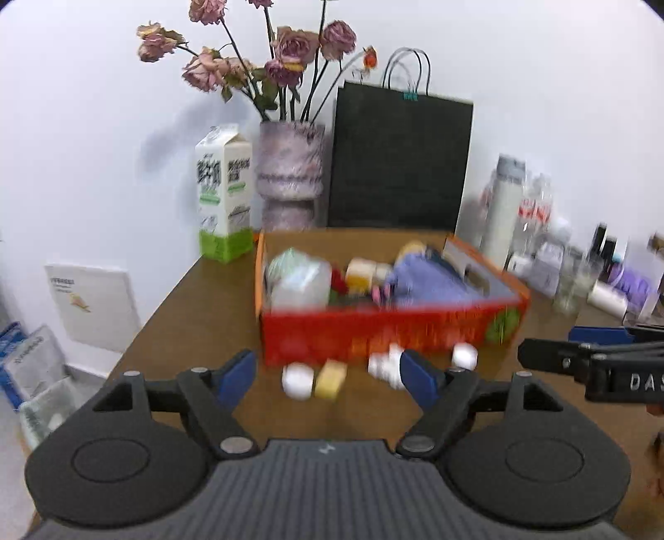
Prompt: Report the depth value at the yellow block.
Response: 28.2 centimetres

Prompt: Do you know how wide the white ball is?
Response: 3.0 centimetres

Prompt: Please tell me the depth of the white ball as seen from the camera.
Response: 27.4 centimetres

Prompt: Do you think the table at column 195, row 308 or the black bag is closer to the camera?
Response: The table

Prompt: What is the distance between the camera and the purple cloth?
Response: 37.7 centimetres

Prompt: Tell me: the white bottle or the milk carton, which is nearer the camera?
Response: The white bottle

